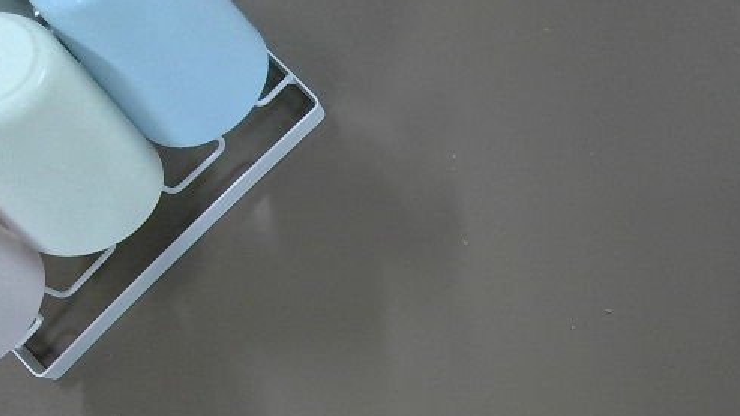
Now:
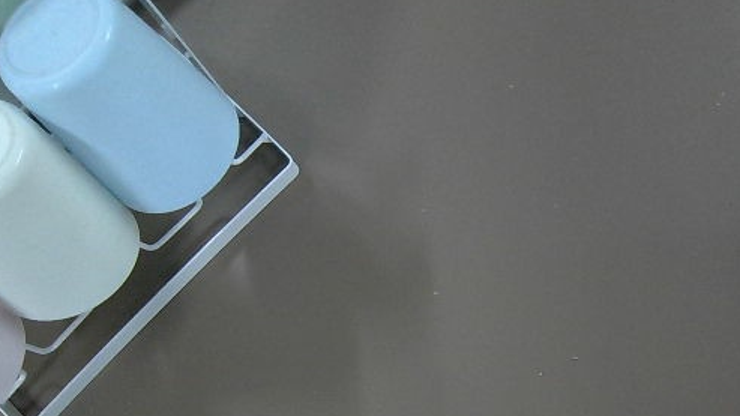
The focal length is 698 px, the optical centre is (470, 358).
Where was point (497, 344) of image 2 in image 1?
[528, 296]
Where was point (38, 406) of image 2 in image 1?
[54, 352]
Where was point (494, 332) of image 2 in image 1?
[525, 284]
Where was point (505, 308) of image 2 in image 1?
[537, 259]
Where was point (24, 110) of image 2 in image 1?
[49, 29]
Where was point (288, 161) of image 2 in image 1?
[314, 103]
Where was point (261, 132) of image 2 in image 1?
[287, 73]
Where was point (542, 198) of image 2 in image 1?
[578, 146]
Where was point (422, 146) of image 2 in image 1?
[453, 90]
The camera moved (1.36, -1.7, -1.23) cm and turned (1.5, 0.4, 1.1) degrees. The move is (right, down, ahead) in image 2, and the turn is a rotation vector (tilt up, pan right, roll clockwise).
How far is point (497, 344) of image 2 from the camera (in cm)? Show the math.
Same point in image 1: (528, 296)
Lens distortion: small
Corrected for the turn = (528, 296) rotated by (-1.5, -0.4, -1.1) degrees = (522, 313)
Disparity in y = 313 - 344 = -31 px
Pixels from centre = 313 - 358 = -45 px
Depth = (focal length × move down - pixels from centre × move ahead) / disparity = (698 × (-1.7) - (-45) × (-1.23)) / (-31) = (-1186.6 - 55.35) / (-31) = -1241.95 / (-31) = 40.1 cm
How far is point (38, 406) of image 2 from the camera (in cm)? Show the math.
Same point in image 1: (54, 352)
Lens distortion: small
Corrected for the turn = (54, 352) rotated by (-1.5, -0.4, -1.1) degrees = (47, 378)
Disparity in y = 378 - 406 = -28 px
Pixels from centre = 378 - 358 = 20 px
Depth = (focal length × move down - pixels from centre × move ahead) / disparity = (698 × (-1.7) - 20 × (-1.23)) / (-28) = (-1186.6 - (-24.6)) / (-28) = -1162 / (-28) = 41.5 cm
